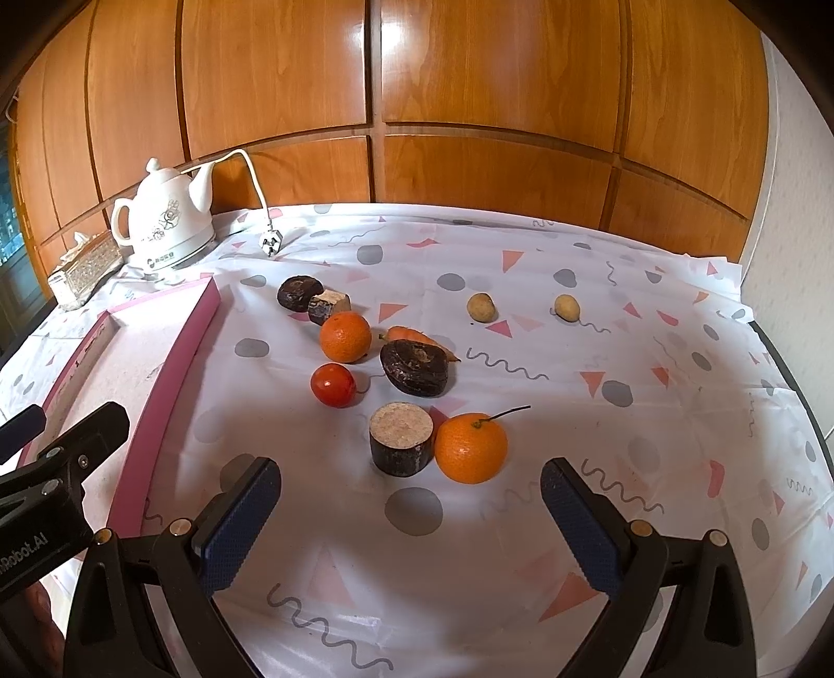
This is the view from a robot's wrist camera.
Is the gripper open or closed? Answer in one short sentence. The gripper is open.
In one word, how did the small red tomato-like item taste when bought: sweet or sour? Unknown
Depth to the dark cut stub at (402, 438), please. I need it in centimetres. 16 cm
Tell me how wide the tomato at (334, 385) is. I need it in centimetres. 3 cm
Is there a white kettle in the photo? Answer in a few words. Yes, there is.
